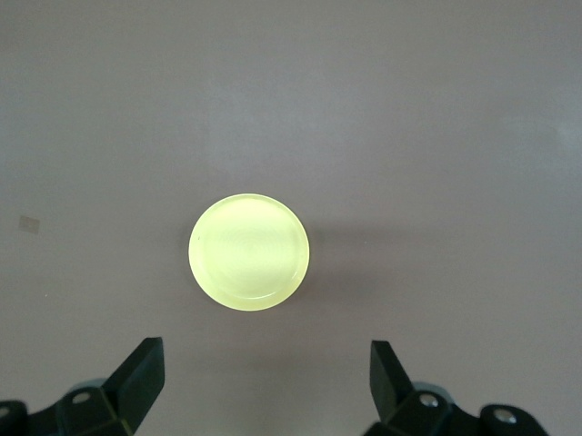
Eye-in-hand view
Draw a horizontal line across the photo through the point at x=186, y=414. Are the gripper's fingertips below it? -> no
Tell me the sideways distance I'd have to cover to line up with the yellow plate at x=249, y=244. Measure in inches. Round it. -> left 2
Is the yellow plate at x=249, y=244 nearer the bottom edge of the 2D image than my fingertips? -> no
